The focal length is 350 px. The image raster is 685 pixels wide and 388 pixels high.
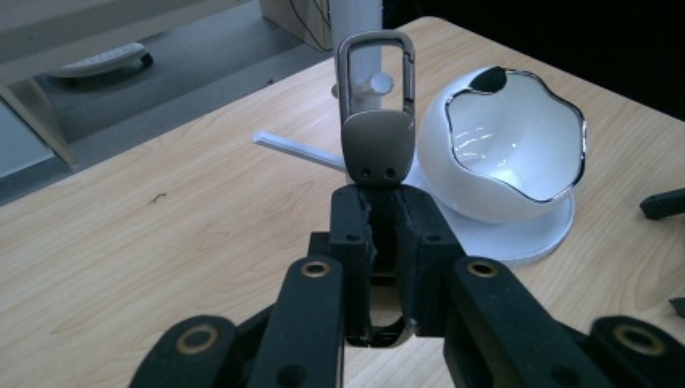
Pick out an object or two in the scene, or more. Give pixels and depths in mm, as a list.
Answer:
- carabiner (377, 122): 104 mm

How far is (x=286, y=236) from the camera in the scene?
1.082 feet

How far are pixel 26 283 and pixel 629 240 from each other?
1.772 ft

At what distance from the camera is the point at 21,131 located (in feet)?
3.889

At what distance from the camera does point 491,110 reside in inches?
12.81

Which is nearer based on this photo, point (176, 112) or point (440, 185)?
point (440, 185)

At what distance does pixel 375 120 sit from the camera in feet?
0.341

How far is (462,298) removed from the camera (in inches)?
2.71

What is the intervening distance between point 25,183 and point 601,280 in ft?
5.422

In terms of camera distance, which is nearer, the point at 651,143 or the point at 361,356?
the point at 361,356

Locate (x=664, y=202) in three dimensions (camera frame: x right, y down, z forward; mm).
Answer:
(279, 7, 302)

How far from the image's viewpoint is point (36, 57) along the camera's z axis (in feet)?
3.707

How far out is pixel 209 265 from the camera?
1.031 ft

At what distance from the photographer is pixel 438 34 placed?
562mm

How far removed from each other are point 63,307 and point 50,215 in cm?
12.0

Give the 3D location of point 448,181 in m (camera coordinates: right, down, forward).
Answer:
(0.082, -0.010, 0.273)

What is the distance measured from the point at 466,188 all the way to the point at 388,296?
0.183 meters

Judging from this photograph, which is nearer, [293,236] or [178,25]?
[293,236]
